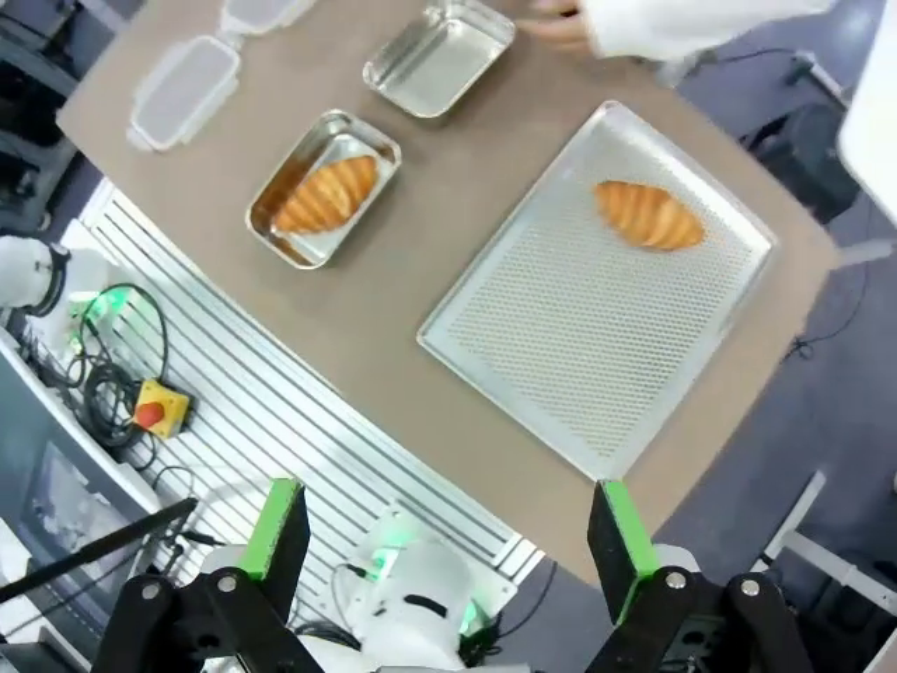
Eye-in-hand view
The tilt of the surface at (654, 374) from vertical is 90°.
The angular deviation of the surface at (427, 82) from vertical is 89°.
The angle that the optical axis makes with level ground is 86°.
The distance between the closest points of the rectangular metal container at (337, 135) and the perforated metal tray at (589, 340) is 0.142 metres.
